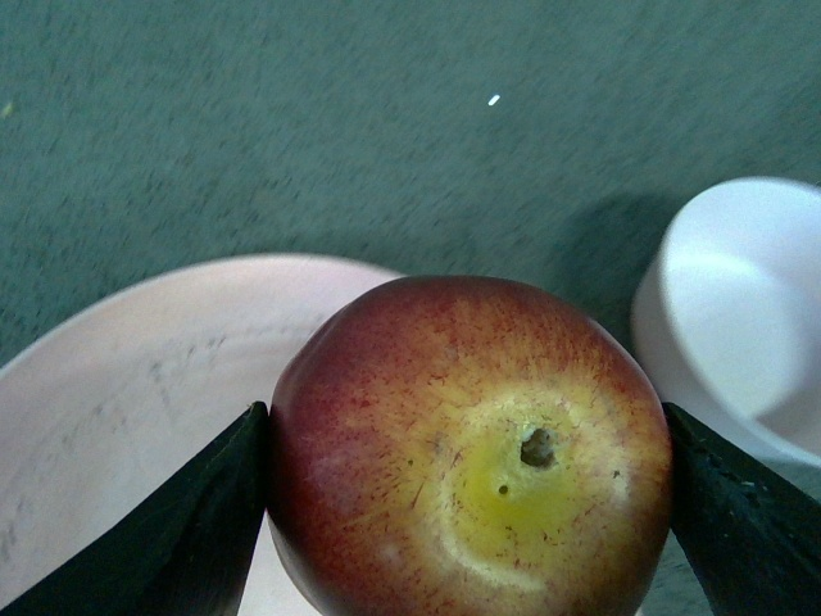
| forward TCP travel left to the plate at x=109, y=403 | 6.5 centimeters |
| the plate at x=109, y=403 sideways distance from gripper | Left by 11.6 centimeters |
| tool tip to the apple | 2.6 centimeters |
